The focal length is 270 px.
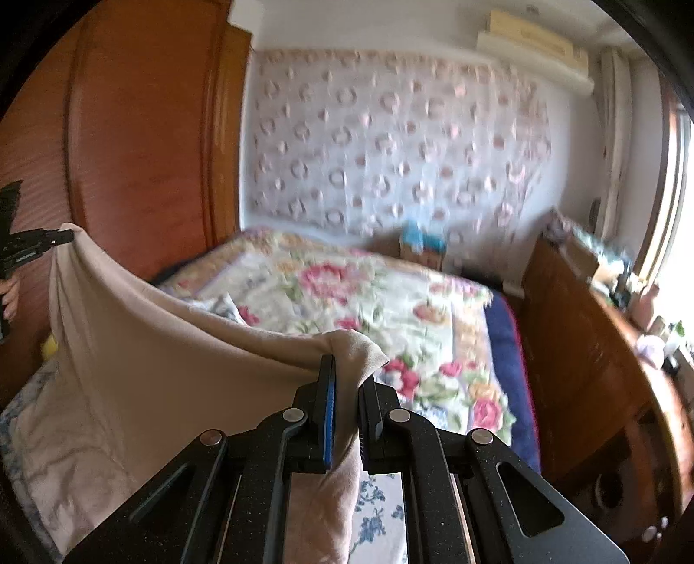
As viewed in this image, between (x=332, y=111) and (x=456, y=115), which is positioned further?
(x=332, y=111)

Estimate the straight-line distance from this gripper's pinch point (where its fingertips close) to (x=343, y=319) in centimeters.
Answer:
78.3

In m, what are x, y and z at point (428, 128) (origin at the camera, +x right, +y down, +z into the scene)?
(0.559, -1.131, 1.497)

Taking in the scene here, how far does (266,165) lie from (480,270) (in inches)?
73.56

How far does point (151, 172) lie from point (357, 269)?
995mm

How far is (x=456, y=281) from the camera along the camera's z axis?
1.256 m

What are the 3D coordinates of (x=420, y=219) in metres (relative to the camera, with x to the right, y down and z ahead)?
(0.547, -0.557, 1.843)

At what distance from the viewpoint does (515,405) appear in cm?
65.9

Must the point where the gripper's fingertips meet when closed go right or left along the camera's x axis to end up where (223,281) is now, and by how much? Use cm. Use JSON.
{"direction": "left", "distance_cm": 47.3}

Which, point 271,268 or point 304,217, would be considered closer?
point 271,268

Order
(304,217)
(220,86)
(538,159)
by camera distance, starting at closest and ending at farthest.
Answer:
(220,86), (538,159), (304,217)

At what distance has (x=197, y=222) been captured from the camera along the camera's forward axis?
1.099 m

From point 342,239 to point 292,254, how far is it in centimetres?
87.4

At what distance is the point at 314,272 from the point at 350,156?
107.6 centimetres

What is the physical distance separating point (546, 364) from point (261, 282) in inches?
60.02

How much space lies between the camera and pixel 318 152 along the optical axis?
1.765 metres

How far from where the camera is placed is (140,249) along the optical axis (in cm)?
80.7

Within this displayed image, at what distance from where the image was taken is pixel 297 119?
1.658 m

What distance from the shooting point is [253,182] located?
1.996m

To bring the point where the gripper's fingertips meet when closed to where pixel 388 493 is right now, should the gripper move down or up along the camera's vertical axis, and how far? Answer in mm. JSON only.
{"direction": "down", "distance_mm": 190}

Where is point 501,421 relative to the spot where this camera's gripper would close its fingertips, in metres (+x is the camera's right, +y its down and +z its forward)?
(0.442, 0.319, 0.481)

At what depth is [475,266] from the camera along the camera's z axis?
73.59 inches

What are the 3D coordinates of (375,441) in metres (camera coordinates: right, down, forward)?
(0.009, 0.042, 0.070)

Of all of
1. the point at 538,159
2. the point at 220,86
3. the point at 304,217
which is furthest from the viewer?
the point at 304,217

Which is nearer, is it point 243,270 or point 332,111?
point 243,270

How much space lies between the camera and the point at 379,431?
2.88 inches

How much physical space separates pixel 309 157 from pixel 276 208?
1.675ft
